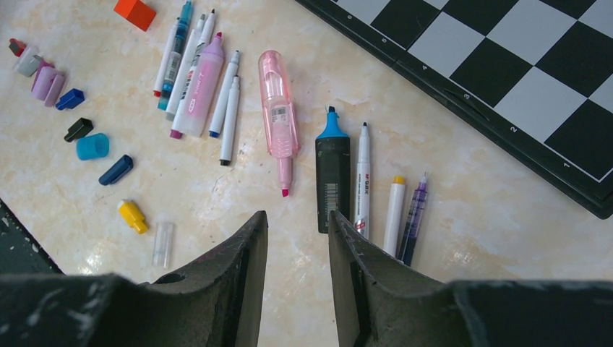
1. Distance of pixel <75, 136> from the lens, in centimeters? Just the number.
34.8
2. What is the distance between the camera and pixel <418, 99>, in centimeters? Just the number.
23.9
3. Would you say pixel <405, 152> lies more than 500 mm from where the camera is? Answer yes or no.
No
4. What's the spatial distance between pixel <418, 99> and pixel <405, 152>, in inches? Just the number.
1.7
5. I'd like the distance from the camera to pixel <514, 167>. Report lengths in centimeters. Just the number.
21.2
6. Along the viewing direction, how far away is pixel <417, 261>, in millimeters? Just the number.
224
